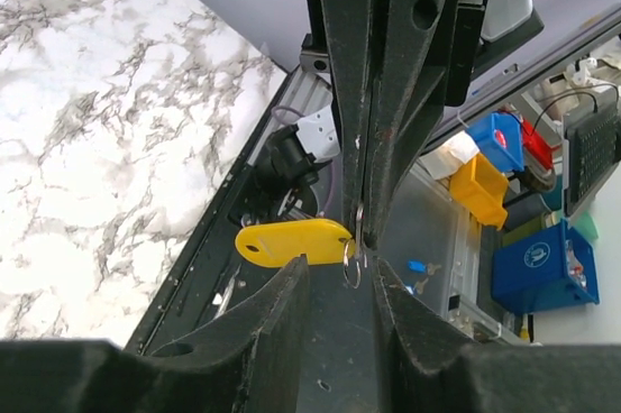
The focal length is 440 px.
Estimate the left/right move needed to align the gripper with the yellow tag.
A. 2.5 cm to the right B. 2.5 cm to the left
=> B
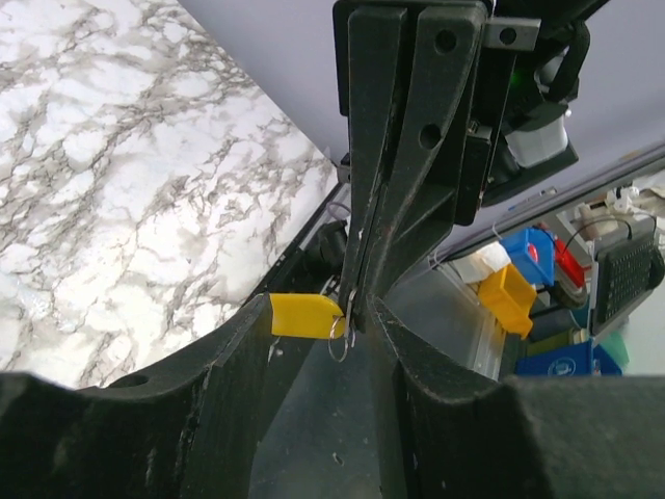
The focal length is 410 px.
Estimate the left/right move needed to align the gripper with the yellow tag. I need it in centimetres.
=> 0.8 cm to the left
